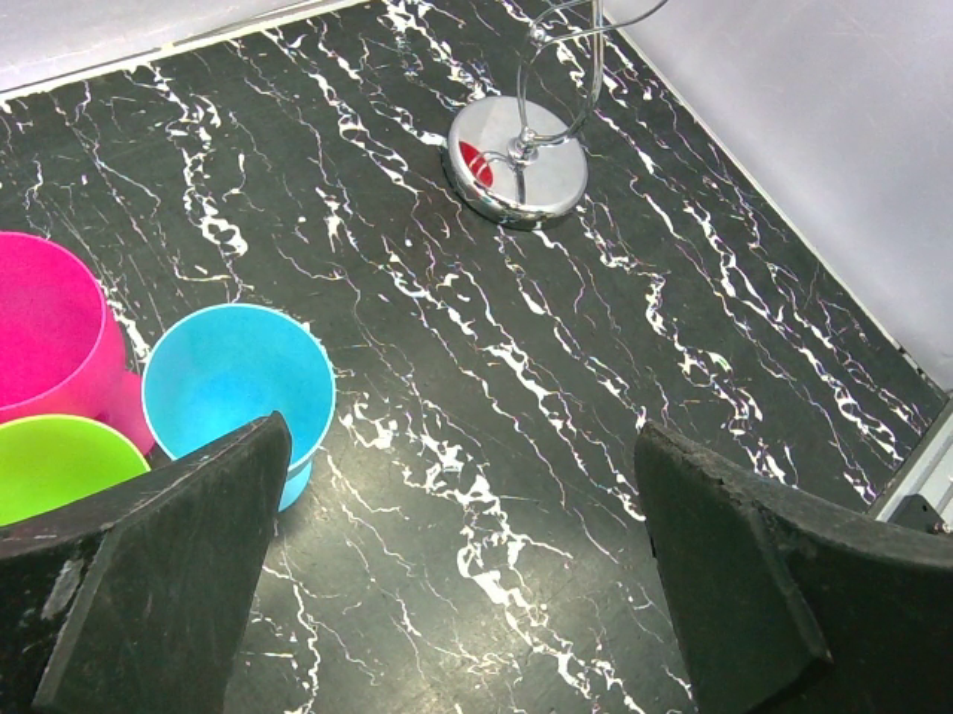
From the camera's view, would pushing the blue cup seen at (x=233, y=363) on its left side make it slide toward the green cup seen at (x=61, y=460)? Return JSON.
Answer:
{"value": "no"}
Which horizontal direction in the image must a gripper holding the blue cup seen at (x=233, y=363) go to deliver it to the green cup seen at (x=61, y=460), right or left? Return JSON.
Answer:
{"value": "left"}
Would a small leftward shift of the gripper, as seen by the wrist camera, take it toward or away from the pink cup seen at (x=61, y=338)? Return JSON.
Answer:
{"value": "toward"}
